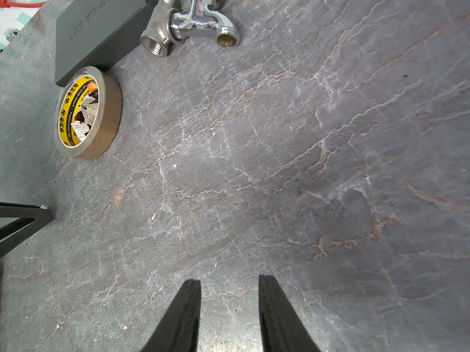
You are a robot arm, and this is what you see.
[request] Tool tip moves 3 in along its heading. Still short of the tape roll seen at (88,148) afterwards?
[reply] Yes
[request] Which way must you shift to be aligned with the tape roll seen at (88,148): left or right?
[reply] Going by the photo, left.
